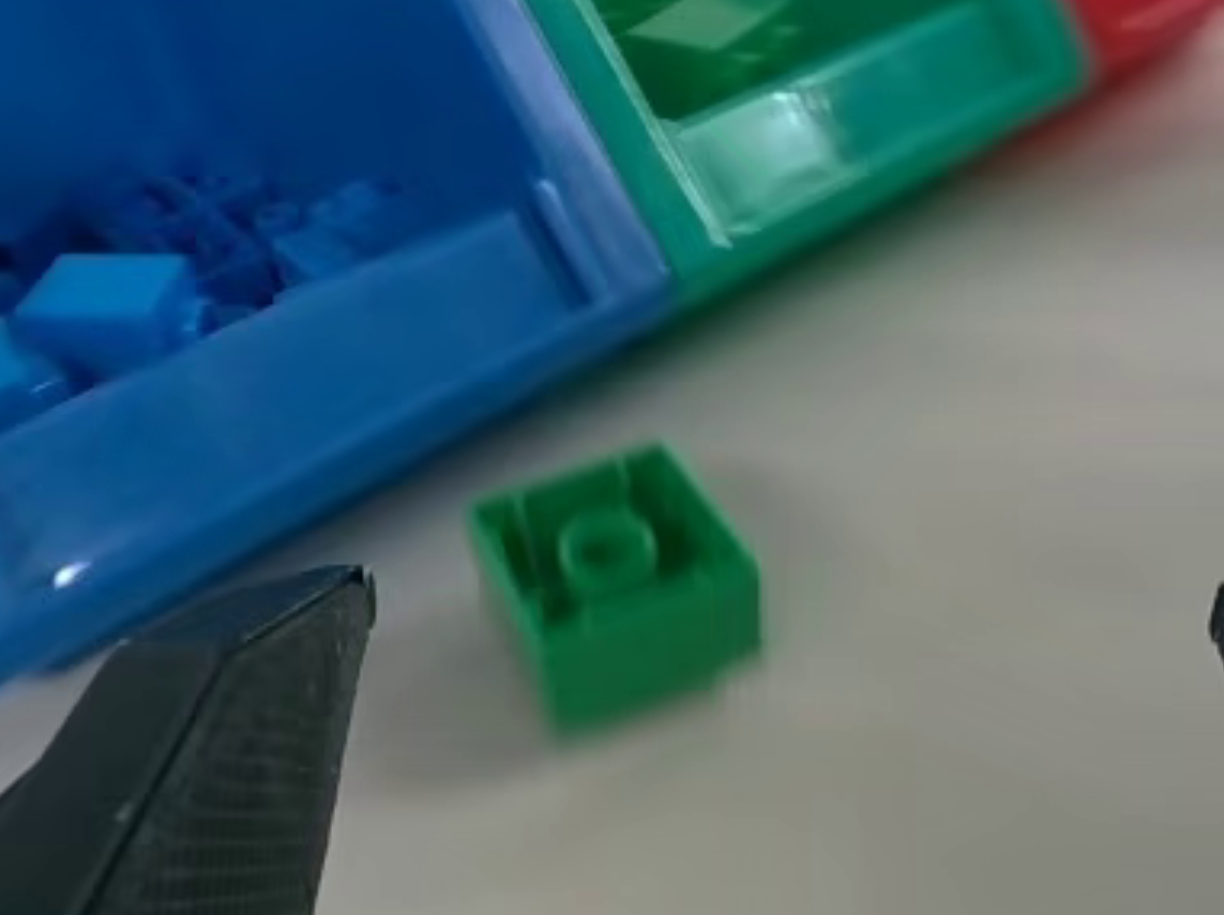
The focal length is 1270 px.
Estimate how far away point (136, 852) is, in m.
0.06
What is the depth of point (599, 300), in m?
0.21
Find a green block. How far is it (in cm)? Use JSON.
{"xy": [621, 582], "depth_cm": 17.5}
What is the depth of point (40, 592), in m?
0.16
